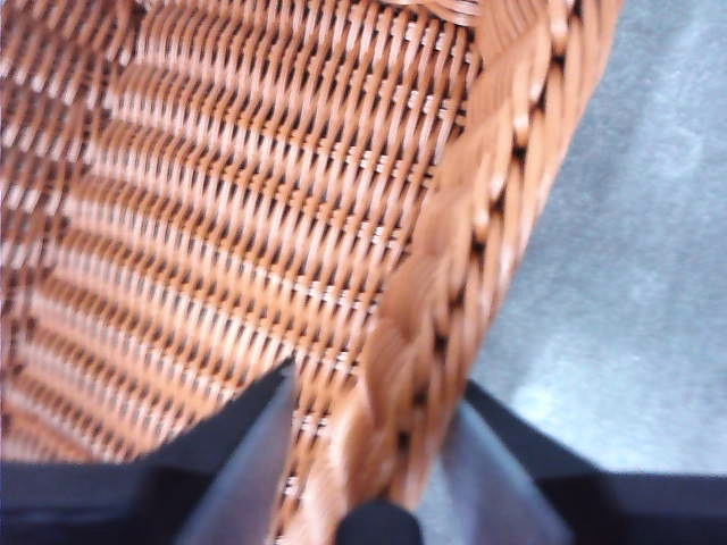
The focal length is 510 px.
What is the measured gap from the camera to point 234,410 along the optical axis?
98 millimetres

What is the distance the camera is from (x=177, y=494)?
62 mm

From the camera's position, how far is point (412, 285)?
0.366ft

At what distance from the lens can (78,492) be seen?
0.177ft

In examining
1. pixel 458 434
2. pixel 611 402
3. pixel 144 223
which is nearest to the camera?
pixel 458 434

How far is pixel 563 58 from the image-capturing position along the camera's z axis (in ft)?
0.325

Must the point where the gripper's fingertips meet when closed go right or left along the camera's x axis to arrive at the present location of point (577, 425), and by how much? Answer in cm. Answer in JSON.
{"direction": "right", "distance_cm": 6.2}

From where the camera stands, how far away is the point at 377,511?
8.1cm

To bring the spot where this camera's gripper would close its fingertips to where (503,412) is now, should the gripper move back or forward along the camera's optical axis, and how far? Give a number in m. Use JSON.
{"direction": "back", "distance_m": 0.033}

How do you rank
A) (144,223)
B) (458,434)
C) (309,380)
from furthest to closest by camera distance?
(144,223)
(309,380)
(458,434)

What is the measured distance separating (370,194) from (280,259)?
0.130ft

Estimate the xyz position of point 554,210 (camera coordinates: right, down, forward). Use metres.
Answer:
(0.056, -0.018, 0.157)

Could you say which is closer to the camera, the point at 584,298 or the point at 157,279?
the point at 584,298

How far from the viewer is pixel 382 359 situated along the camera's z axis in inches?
4.26

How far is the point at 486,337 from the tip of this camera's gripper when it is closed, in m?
0.046

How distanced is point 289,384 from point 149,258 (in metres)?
0.110

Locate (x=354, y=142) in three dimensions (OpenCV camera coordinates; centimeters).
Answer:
(-0.6, -4.4, 17.4)

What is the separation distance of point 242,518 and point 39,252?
0.568ft

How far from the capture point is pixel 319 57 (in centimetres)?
17.7

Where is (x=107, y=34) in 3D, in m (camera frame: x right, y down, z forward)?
(-0.103, -0.092, 0.199)

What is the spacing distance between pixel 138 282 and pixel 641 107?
18.3cm

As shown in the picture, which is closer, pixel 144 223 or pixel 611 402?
pixel 611 402

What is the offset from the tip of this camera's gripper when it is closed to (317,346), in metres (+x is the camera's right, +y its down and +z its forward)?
(-0.019, 0.000, 0.041)

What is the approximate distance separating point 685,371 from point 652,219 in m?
0.044

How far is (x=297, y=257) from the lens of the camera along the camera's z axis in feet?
0.583

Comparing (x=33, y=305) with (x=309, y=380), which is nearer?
(x=309, y=380)
